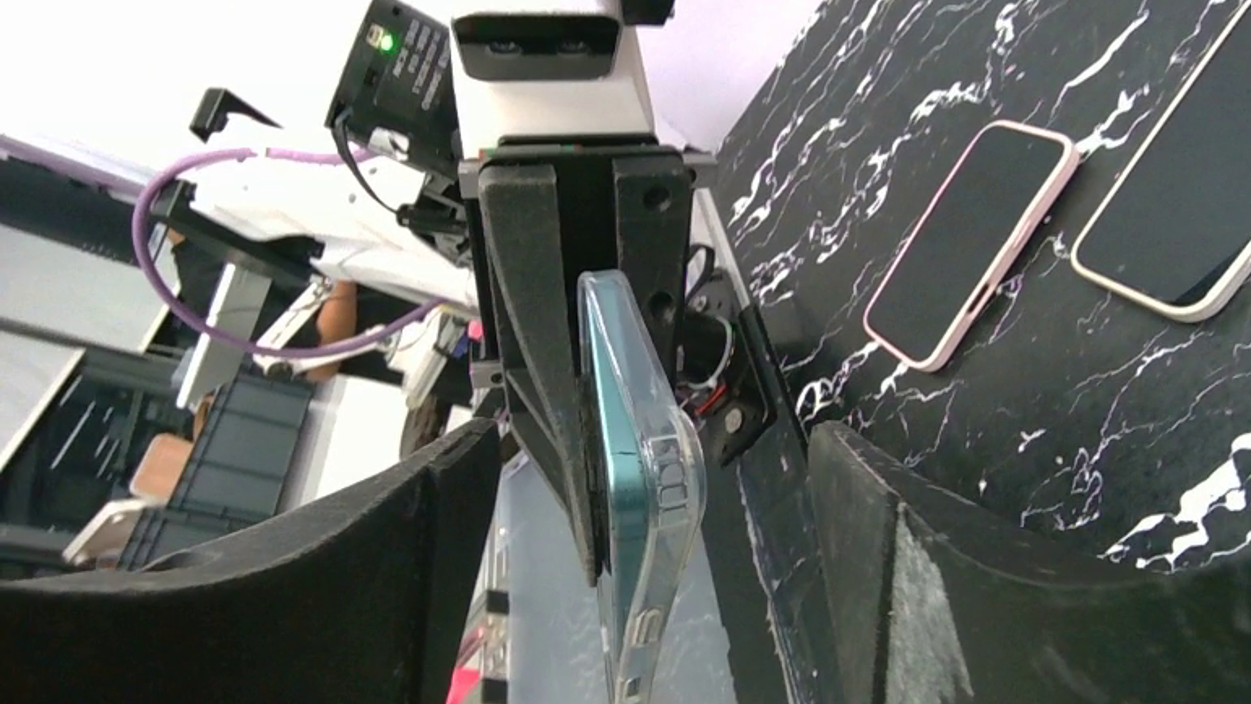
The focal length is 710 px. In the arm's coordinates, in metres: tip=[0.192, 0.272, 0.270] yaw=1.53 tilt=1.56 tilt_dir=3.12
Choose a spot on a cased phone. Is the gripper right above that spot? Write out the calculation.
Cased phone: pixel (641, 521)
Where the gripper would land: (652, 432)
Offset right in the image ≈ 0.000 m
Offset up in the image ≈ -0.021 m
Image right, in the arm's axes = (cos(yaw), sin(yaw)) = (cos(1.53), sin(1.53)) = (0.041, 0.999)
Image up, in the arm's axes = (-sin(yaw), cos(yaw)) = (-0.999, 0.041)
Move = offset right × image right + offset up × image up = 0.000 × (0.041, 0.999) + (-0.021) × (-0.999, 0.041) = (0.021, -0.001) m
Target = tip + move = (0.192, 0.272) + (0.021, -0.001) = (0.213, 0.271) m
Distance to move = √(0.021² + (-0.001)²) = 0.021 m
Lined up (within 0.02 m)? 0.021 ≥ 0.02, so no
